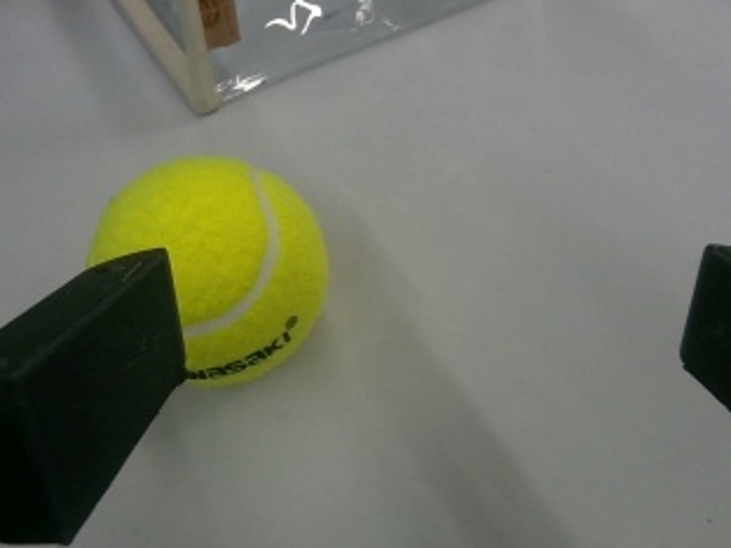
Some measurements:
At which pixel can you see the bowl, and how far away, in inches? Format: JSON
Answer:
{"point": null, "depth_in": null}
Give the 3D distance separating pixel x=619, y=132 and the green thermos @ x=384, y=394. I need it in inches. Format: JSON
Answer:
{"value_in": null}
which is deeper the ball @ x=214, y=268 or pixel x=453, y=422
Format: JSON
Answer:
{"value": "pixel x=453, y=422"}
